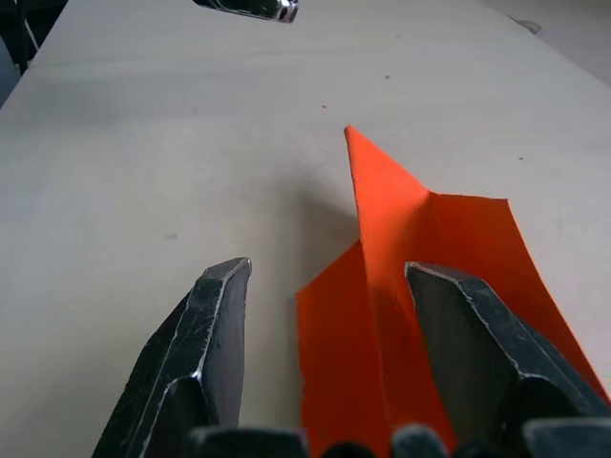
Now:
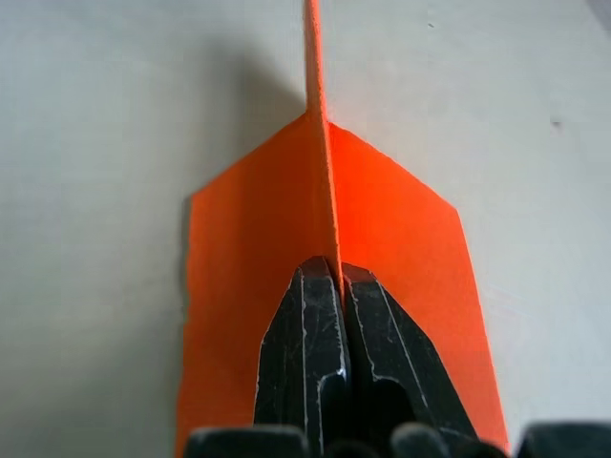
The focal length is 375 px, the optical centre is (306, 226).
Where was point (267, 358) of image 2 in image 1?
on the gripper
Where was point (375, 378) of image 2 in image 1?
on the gripper
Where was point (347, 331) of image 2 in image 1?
on the gripper
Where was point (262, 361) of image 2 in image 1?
on the gripper
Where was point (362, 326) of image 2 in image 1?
on the gripper
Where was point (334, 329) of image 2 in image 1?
on the gripper
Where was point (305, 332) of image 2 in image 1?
on the gripper
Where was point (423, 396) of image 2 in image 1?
on the gripper
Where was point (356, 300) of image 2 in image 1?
on the gripper
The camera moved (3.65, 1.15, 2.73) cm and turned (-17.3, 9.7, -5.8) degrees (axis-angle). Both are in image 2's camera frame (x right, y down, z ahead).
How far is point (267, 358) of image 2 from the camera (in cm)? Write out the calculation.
Same point in image 1: it moves with the camera, so can't triangulate
Depth ≈ 6.3 cm
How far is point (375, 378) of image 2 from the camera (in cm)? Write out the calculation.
Same point in image 1: it moves with the camera, so can't triangulate
Depth ≈ 5.8 cm
